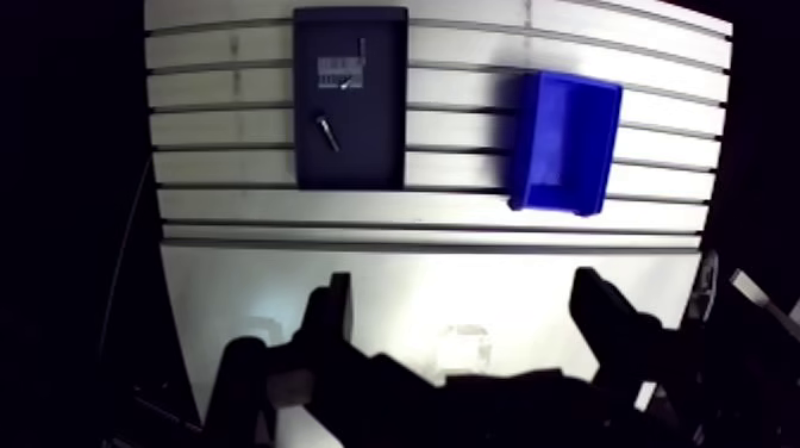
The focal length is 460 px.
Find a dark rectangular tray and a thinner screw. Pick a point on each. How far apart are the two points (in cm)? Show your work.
Dark rectangular tray: at (350, 155), depth ≈ 53.6 cm
Thinner screw: at (352, 79), depth ≈ 50.1 cm
Offset in the image plane ≈ 8.4 cm
Depth offset = 53.6 − 50.1 = 3.5 cm
Total distance = √(offset in the image plane² + depth offset²) = √(8.4² + 3.5²) = 9.1 cm
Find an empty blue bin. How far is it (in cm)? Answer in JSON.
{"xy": [564, 141], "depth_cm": 53.2}
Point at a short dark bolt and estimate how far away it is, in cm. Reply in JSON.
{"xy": [325, 130], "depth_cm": 51.2}
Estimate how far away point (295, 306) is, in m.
0.605
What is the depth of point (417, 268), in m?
0.582
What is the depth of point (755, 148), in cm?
138.0
